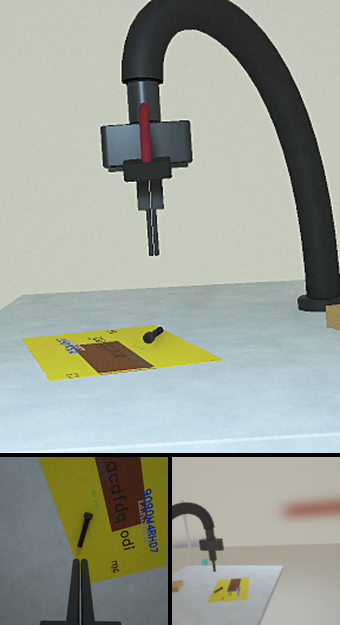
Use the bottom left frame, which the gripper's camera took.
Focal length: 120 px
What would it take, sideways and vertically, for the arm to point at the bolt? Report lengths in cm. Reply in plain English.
It needs 0.8 centimetres to the right and 0.8 centimetres up.
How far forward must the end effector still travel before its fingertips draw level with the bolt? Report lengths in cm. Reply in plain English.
Estimated 10.6 centimetres.
